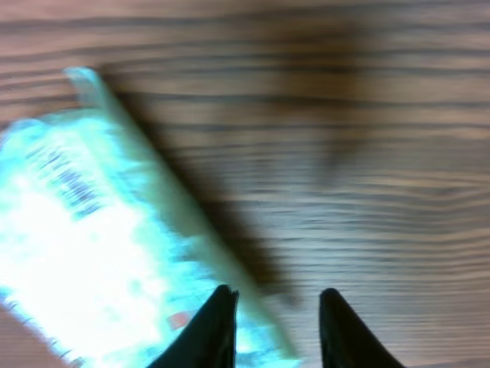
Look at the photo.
> what's the in-plane offset to the green packet at x=96, y=254 from the tool tip's line
Left by 0.059 m, then up by 0.009 m
> Give the fingertip-relative position of the barcode at x=57, y=169, gripper frame.
Left by 0.067 m, then up by 0.035 m, then forward by 0.017 m
> Distance from the jaw tips to the green packet at x=96, y=254 along the approach axis?
About 0.011 m
